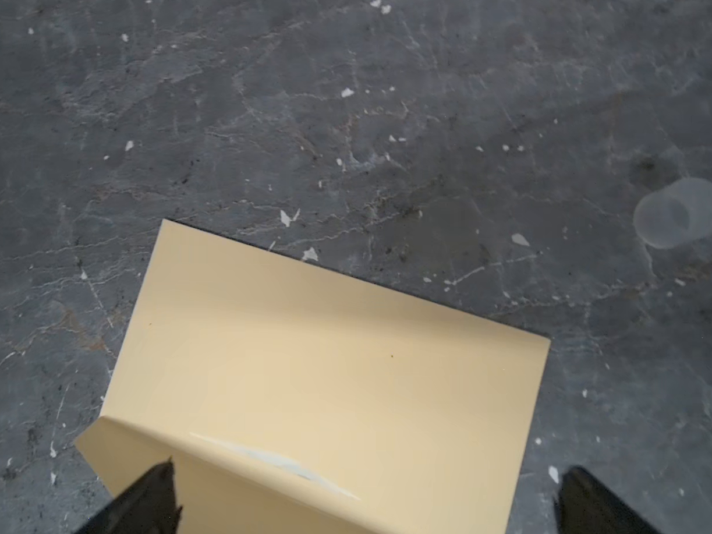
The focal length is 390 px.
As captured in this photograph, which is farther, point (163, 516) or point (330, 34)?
point (330, 34)

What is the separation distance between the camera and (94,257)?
23.9cm

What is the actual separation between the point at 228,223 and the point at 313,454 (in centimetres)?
12.6

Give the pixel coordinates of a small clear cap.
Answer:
(679, 212)

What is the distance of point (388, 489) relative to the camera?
0.194 m

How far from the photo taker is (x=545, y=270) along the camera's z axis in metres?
0.193

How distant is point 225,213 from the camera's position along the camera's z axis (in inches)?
8.97

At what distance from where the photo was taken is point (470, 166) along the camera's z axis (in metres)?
0.206

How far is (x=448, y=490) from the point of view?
0.190m

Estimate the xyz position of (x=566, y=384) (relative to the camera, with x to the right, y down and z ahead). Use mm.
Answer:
(101, 53, 186)

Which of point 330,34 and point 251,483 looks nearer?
point 251,483

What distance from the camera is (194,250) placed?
0.744 feet

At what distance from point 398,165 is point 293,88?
0.077 metres

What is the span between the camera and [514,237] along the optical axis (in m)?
0.198

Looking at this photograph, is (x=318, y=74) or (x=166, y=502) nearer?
(x=166, y=502)

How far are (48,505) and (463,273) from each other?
0.258 m

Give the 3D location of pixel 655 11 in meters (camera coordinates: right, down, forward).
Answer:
(0.158, -0.126, 0.198)
